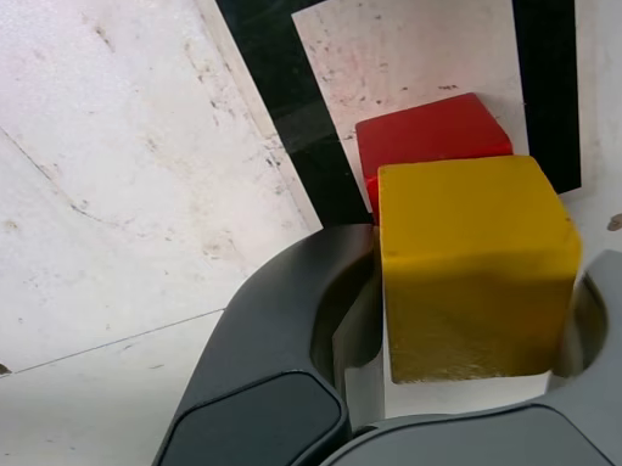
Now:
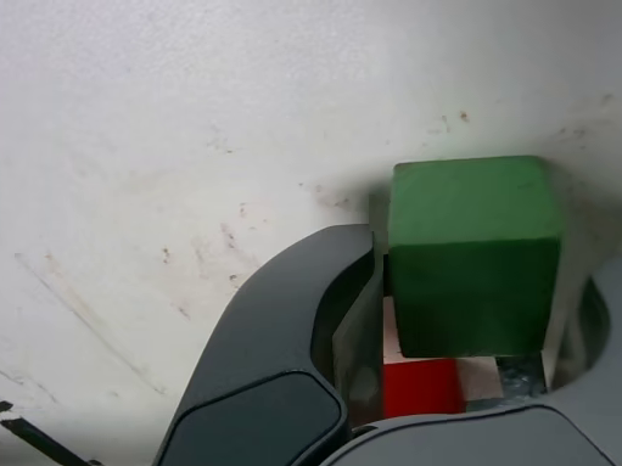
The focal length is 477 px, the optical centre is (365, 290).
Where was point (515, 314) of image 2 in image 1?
moved
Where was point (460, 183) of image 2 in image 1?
moved
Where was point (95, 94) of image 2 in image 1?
out of view
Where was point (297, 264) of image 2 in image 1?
moved
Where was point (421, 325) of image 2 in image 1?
moved
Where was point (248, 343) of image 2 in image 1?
on the gripper
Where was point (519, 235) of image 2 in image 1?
moved
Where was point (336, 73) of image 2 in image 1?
out of view
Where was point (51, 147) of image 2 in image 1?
out of view
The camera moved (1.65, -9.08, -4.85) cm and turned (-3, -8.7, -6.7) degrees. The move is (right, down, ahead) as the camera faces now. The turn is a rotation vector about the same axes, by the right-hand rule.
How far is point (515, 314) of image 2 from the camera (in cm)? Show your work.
Same point in image 1: it moved, so can't triangulate
Depth ≈ 11.0 cm
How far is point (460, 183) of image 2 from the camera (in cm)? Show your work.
Same point in image 1: it moved, so can't triangulate
Depth ≈ 11.6 cm
